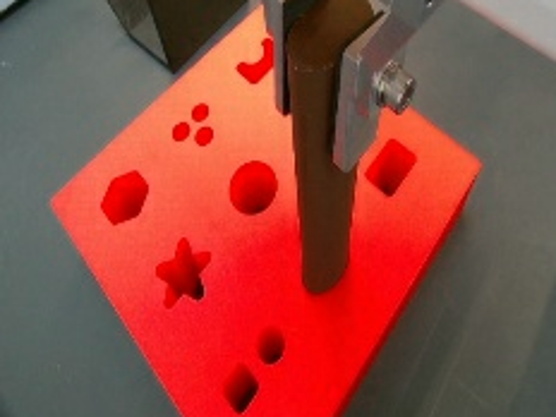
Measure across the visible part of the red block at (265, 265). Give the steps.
Physical size ≈ 23.7 cm
Endpoints: (96, 155), (381, 340)
Apparent size = √((381 − 96)² + (340 − 155)²) = 340 px
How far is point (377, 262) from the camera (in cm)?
24.4
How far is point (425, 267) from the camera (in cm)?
26.0
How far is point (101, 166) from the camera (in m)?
0.289
